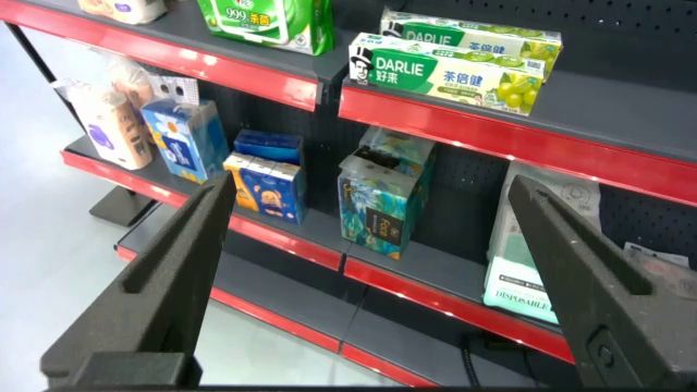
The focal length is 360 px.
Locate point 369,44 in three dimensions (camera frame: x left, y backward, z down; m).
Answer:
(-0.026, -0.403, -0.181)

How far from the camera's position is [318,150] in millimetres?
860

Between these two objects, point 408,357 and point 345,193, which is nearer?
point 345,193

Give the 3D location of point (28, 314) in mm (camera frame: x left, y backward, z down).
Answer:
(895, -1014, 308)

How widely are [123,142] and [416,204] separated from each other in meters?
0.635

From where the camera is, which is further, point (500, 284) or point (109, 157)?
point (109, 157)

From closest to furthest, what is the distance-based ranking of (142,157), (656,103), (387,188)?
1. (656,103)
2. (387,188)
3. (142,157)

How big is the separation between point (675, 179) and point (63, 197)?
5.293 ft

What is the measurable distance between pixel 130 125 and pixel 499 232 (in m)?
0.777

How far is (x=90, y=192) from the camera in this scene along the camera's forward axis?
1287 mm

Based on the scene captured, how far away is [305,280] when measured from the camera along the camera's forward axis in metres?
0.974

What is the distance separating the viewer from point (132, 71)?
0.708m

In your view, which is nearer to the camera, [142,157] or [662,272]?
[662,272]

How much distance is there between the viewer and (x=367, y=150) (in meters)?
0.623

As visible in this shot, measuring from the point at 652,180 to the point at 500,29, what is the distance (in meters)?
0.227

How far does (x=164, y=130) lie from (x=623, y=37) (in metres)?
0.781

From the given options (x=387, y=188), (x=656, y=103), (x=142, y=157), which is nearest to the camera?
(x=656, y=103)

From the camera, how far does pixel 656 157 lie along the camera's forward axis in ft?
1.132

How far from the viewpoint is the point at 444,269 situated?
67.4 centimetres

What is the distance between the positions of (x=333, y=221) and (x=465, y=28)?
1.421ft

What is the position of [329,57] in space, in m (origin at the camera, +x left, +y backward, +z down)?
(0.022, -0.464, -0.191)

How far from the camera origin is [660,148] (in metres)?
0.344

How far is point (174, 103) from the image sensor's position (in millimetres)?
705
